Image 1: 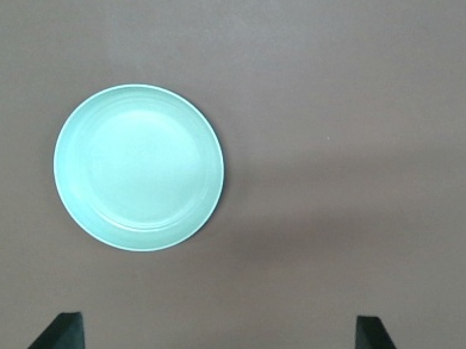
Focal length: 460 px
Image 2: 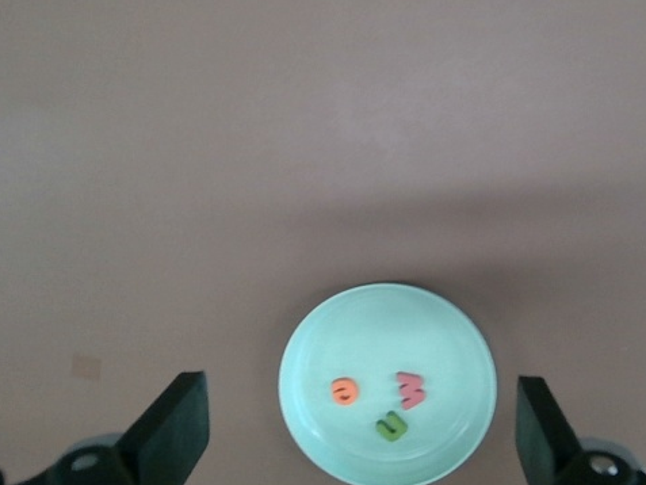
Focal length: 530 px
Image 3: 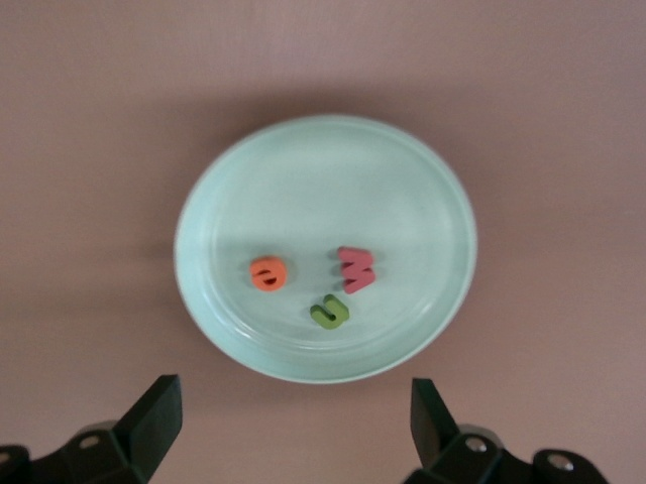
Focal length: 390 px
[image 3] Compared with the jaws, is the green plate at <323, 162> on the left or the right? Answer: Right
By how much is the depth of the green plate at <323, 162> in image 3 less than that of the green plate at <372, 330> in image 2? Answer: 241 millimeters
